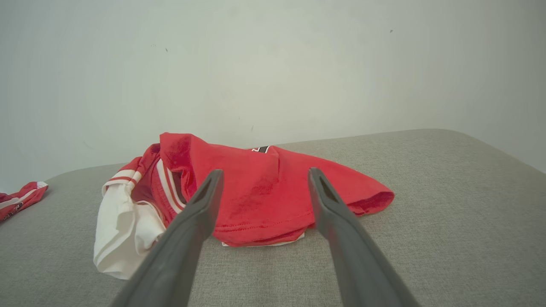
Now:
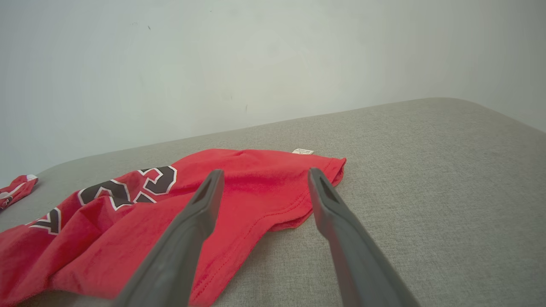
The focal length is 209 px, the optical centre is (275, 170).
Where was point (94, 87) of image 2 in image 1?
[109, 101]
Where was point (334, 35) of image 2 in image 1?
[339, 66]
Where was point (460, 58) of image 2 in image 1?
[457, 92]
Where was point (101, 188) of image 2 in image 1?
moved
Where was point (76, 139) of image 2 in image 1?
[86, 148]
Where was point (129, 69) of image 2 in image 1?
[144, 86]
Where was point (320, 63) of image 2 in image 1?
[325, 91]
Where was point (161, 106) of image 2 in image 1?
[172, 123]
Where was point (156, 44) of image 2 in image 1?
[172, 66]
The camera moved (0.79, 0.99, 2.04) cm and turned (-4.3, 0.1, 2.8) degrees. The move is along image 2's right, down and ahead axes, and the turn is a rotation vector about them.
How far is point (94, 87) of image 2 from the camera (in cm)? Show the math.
Match in image 1: (109, 101)
Lens distortion: too large to triangulate
Depth ≈ 59.0 cm
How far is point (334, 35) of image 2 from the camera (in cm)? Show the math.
Match in image 1: (339, 66)
Lens distortion: small
Without the rotation = (339, 66) rotated by (4.3, -0.1, -2.8) degrees = (336, 43)
Parallax in y = 43 − 35 = 8 px, too small to triangulate
Depth ≈ 50.6 cm
